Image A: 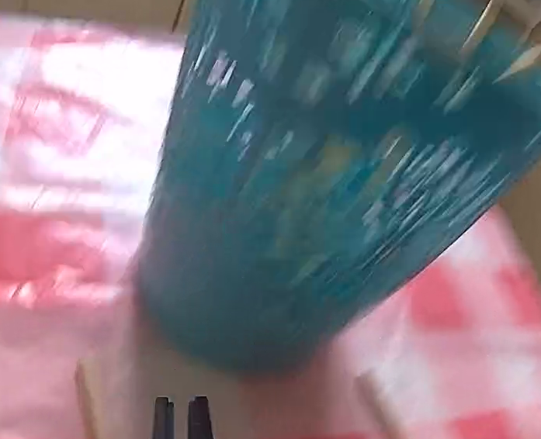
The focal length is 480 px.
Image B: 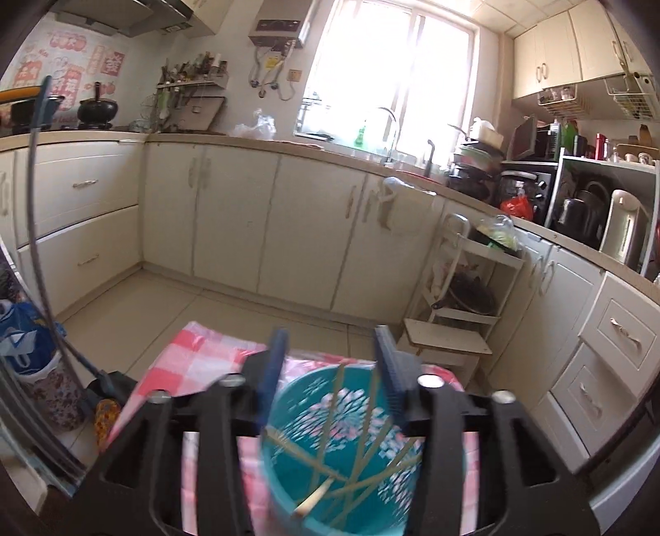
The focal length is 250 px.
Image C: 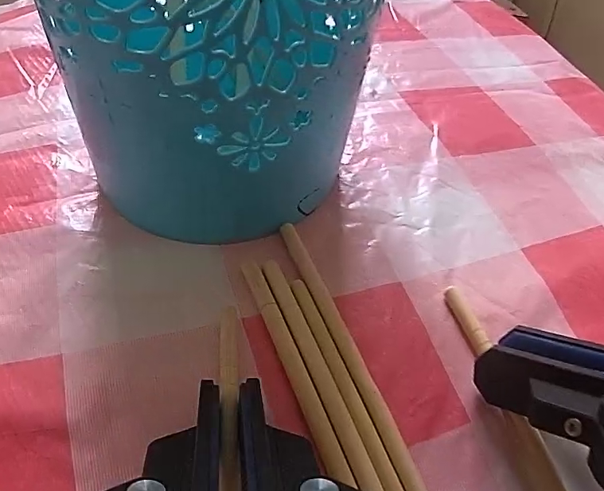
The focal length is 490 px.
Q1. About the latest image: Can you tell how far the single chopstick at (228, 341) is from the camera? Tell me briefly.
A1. Roughly 14.4 cm from the viewpoint.

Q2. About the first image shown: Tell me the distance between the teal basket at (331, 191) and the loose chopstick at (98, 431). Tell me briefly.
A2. They're about 12.2 cm apart.

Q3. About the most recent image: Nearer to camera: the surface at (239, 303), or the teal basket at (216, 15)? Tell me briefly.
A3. It's the teal basket at (216, 15).

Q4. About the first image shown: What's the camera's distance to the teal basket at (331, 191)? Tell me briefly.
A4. It's about 12.6 cm away.

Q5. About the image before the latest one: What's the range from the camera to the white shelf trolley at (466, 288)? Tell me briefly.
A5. Looks like 101.5 cm.

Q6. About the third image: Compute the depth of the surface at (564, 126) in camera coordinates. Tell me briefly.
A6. Somewhere near 25.0 cm.

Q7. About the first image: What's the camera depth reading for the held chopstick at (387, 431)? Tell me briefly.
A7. It's about 21.7 cm away.

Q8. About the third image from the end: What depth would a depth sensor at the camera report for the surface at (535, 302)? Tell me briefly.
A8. About 35.9 cm from the camera.

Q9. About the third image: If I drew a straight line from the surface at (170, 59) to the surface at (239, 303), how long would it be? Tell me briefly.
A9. roughly 7.9 cm

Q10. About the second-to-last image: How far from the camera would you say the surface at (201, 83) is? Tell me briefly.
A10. 115.5 cm or so.

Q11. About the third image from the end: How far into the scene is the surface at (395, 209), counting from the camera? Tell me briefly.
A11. 12.9 cm, roughly.

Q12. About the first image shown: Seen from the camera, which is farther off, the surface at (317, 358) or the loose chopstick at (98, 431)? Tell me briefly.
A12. The surface at (317, 358) is the farther one.

